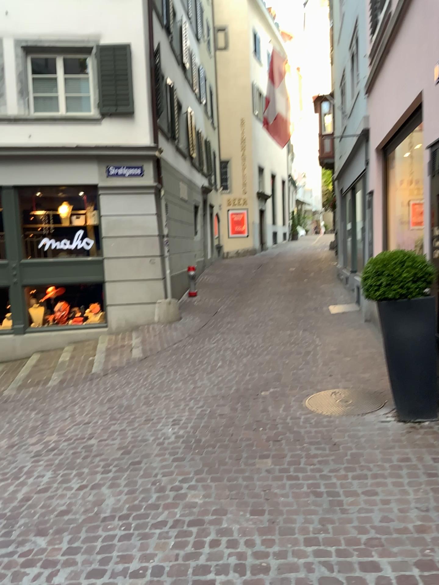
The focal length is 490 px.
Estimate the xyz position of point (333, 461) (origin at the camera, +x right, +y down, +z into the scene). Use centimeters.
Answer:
(76, 116, 320)

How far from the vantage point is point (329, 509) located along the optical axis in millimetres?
2633

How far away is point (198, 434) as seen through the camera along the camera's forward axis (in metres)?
3.92

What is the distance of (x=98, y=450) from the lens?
385cm

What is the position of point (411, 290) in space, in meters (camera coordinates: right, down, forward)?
(1.46, 0.03, 3.68)

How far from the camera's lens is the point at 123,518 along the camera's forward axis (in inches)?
109

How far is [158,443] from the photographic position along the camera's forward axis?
3.83 metres

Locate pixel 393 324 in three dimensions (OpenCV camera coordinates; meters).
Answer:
(1.36, 0.30, 3.79)

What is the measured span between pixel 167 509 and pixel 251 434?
1153 mm

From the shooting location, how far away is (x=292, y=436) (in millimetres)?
3678

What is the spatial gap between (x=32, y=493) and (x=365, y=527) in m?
2.13

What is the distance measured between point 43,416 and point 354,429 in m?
3.11

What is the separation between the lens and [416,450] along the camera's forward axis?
325cm

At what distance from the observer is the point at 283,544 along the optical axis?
2369mm

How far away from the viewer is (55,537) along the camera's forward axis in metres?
2.65

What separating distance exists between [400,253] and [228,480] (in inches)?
87.5
